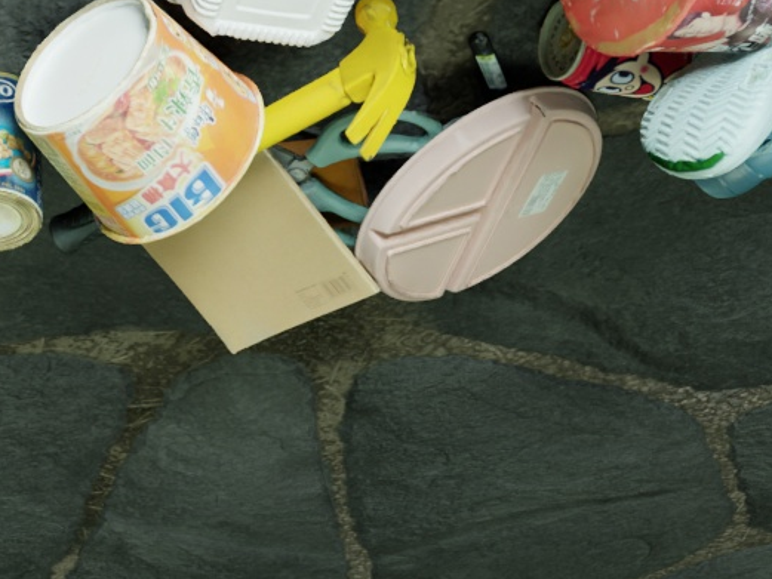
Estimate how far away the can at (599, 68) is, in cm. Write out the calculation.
Endpoints: (547, 10), (687, 66)
Physical span ≈ 10.9 cm
Apparent span = √((687 - 547)² + (66 - 10)²) = 151 px
Focal length ≈ 1360 px
Depth = focal length · physical span / apparent span = 1360 · 10.9 / 151 = 98.2 cm
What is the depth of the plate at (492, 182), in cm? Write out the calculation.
Endpoints: (375, 283), (590, 102)
Physical span ≈ 22.4 cm
Apparent span = √((590 - 375)² + (283 - 102)²) = 281 px
Depth = focal length · physical span / apparent span = 1360 · 22.4 / 281 = 108.4 cm
